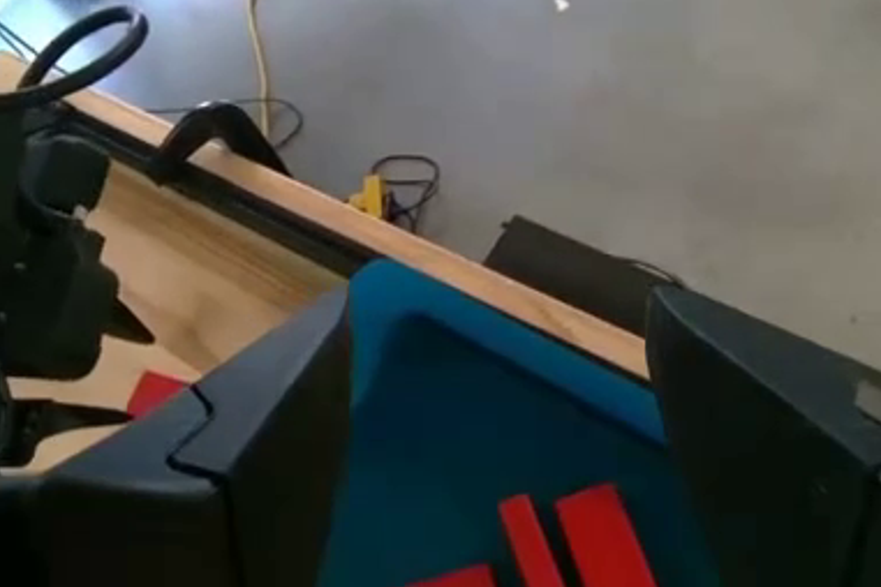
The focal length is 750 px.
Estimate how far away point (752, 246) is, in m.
1.362
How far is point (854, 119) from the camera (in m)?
1.463
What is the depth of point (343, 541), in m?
0.390
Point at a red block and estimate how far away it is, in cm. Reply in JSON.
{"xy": [604, 548], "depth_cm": 33.5}
